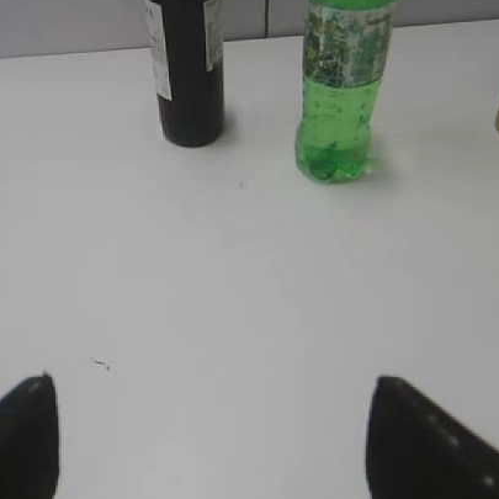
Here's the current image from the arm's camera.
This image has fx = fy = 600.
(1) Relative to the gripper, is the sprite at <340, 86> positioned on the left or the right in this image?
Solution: right
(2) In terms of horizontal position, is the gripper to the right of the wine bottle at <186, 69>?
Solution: yes
